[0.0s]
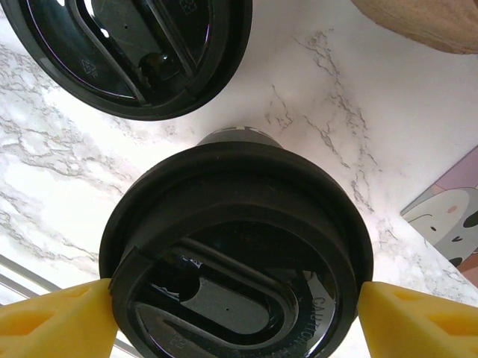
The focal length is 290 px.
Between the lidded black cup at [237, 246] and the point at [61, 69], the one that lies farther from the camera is the point at [61, 69].
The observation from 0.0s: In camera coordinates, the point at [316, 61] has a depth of 0.17 m.
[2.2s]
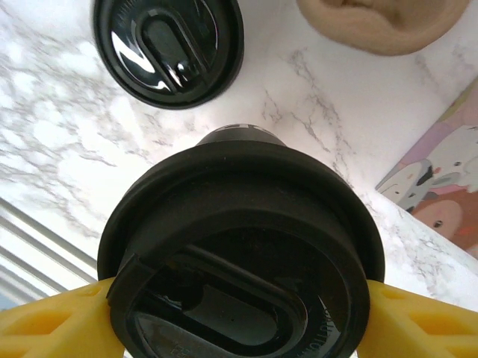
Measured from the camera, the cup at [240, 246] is 0.07 m away.
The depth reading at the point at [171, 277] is 0.07 m.
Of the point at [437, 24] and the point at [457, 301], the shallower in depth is the point at [437, 24].
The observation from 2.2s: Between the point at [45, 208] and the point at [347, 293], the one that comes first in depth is the point at [347, 293].
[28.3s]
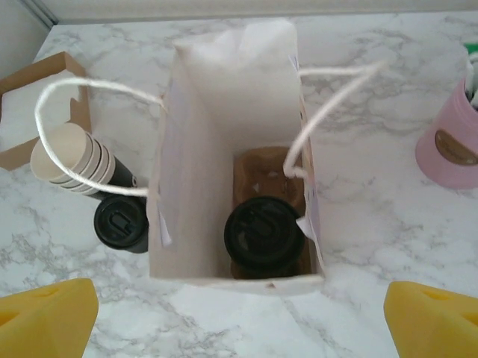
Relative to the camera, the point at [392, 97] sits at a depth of 0.49 m.
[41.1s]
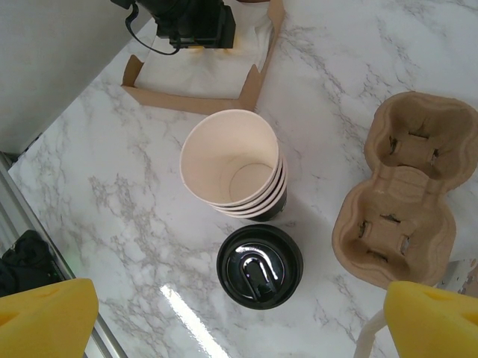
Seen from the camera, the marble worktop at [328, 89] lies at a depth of 0.42 m.
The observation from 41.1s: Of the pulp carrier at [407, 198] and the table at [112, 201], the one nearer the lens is the pulp carrier.
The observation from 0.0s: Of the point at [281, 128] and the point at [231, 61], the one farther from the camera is the point at [281, 128].
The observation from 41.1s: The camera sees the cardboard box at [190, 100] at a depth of 0.41 m.
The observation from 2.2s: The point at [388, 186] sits 0.24 m from the camera.
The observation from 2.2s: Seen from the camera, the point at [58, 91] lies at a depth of 0.25 m.
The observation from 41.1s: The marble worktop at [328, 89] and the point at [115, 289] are 0.42 m apart.
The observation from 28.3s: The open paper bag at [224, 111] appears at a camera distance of 0.36 m.
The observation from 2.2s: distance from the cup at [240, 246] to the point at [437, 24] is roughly 0.19 m
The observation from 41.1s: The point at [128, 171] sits 0.47 m from the camera.
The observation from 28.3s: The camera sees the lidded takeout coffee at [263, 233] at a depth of 0.31 m.
